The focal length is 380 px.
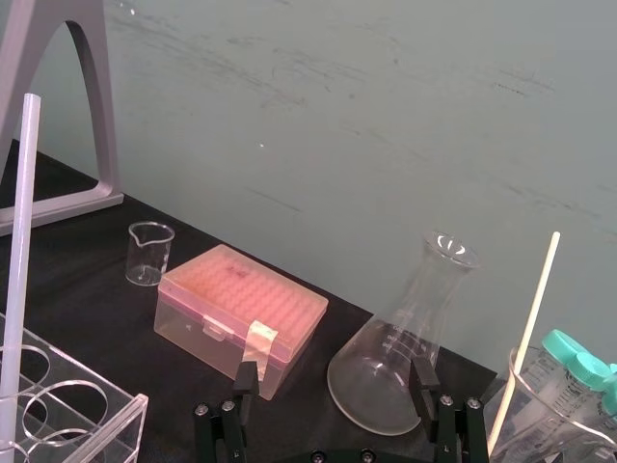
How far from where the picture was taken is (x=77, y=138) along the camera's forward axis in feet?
2.69

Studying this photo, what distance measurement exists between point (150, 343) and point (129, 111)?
623 millimetres

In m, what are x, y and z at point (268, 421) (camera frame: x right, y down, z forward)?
(-0.032, 0.133, 0.273)

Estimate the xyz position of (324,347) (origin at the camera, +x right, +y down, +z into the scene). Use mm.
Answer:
(11, 104, 359)

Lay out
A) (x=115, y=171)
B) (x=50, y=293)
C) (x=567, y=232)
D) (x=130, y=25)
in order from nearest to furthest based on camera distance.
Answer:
(x=50, y=293), (x=115, y=171), (x=567, y=232), (x=130, y=25)

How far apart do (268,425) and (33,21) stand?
35.6cm

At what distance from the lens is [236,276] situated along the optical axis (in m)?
0.32

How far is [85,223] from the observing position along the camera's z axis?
1.332ft

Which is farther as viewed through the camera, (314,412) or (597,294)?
(597,294)

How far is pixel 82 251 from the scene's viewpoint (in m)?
0.37

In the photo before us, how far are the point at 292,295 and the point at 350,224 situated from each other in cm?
38.4

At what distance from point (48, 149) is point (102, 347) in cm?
77.4

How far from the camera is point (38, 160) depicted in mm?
495

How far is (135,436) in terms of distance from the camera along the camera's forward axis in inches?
7.65

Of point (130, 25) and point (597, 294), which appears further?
point (130, 25)

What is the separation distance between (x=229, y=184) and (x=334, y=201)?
0.694 feet

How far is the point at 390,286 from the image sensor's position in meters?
0.70

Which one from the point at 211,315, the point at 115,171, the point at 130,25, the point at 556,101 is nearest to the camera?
the point at 211,315

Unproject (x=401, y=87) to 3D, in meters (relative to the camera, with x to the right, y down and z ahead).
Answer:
(0.139, -0.235, 0.591)

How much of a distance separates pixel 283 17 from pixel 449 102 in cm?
30.0

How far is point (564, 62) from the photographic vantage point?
0.52m

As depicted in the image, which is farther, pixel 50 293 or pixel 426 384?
pixel 50 293

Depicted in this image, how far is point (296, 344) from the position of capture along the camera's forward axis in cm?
27.2
